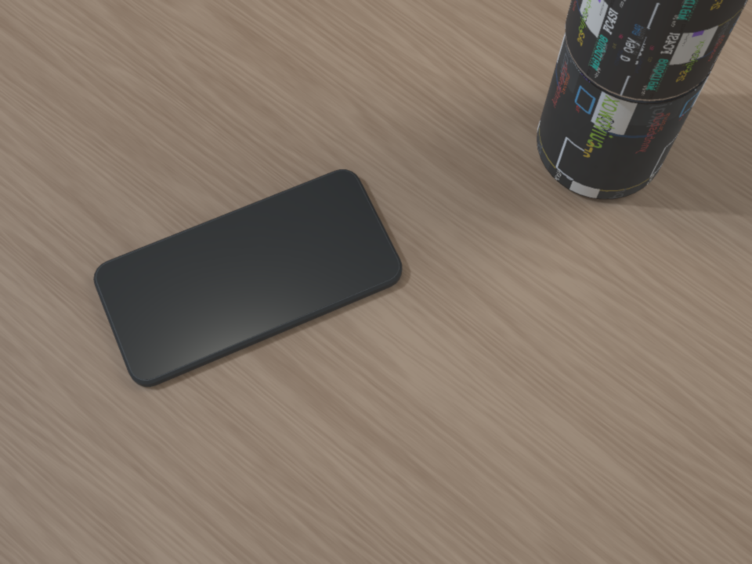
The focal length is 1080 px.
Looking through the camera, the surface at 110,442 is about 0.56 metres away.
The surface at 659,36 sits 0.46 metres from the camera.
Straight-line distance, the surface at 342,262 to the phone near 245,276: 0.05 metres.
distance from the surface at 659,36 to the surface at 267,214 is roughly 0.24 metres
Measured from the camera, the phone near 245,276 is 0.59 metres away.
